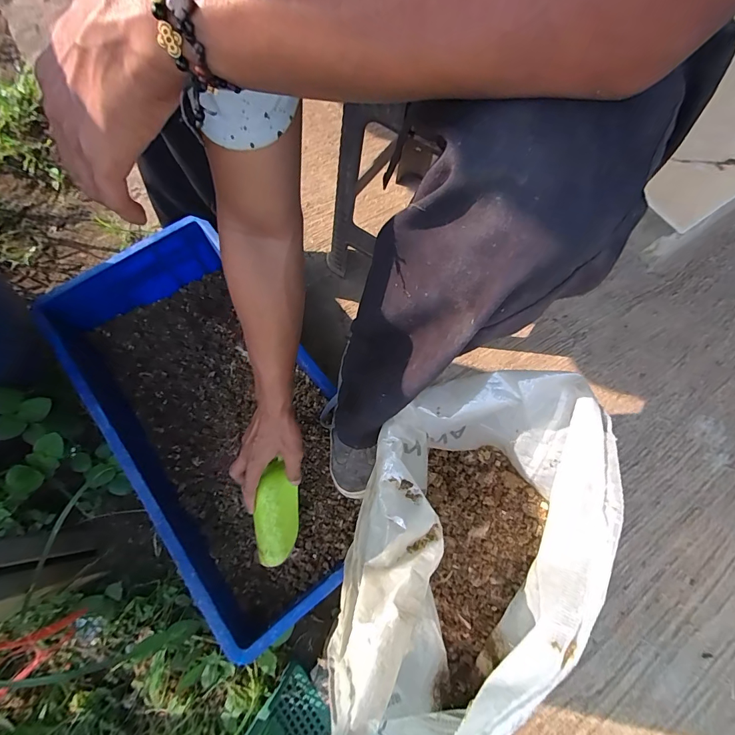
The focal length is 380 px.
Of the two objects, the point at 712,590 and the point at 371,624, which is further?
the point at 712,590

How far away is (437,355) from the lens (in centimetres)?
27.9

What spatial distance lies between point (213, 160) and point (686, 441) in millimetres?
997

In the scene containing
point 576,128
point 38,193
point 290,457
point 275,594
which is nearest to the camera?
point 576,128

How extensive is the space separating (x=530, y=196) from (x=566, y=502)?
0.721 ft

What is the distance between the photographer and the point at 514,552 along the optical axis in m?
0.474

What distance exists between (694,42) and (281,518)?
57.5 cm

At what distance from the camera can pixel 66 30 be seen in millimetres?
198

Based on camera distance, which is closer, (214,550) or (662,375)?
(214,550)

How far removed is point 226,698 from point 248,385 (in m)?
0.513

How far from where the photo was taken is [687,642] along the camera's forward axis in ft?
2.272

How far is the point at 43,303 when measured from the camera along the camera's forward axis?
64.7 centimetres

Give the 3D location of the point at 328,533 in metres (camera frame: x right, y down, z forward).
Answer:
(-0.061, 0.259, 0.598)

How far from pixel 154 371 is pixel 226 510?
0.330m

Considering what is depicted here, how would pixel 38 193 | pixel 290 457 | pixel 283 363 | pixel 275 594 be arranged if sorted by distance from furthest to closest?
1. pixel 38 193
2. pixel 275 594
3. pixel 290 457
4. pixel 283 363

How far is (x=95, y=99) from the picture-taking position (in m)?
0.201

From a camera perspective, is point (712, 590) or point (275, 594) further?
point (712, 590)

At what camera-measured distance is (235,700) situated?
0.601 m

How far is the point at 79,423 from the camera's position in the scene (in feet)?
2.391

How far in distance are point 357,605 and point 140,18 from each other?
1.269 feet

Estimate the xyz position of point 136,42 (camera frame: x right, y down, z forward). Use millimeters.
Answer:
(-108, -152, 179)

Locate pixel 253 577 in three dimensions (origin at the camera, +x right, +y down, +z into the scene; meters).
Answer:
(-0.176, 0.325, 0.592)

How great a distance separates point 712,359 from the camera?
874 mm
